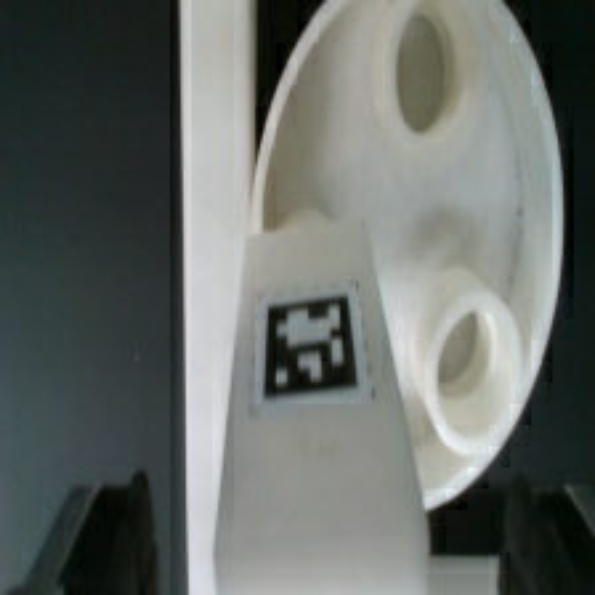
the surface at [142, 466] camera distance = 172mm
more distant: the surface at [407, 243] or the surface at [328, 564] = The surface at [407, 243]
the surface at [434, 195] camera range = 155mm
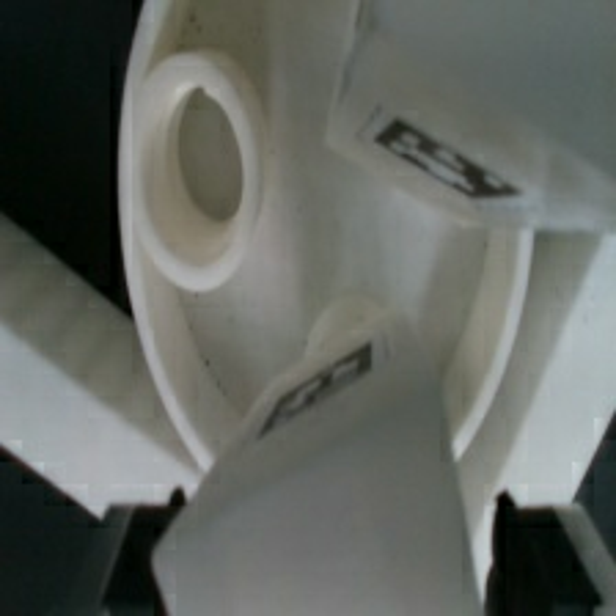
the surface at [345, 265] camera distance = 130mm
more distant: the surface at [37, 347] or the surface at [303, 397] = The surface at [37, 347]
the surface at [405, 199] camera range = 127mm
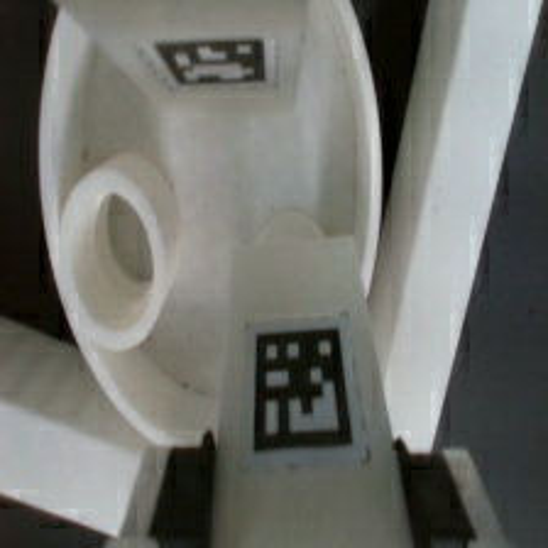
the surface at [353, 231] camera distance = 137mm
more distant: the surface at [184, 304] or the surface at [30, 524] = The surface at [30, 524]
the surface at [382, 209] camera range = 144mm
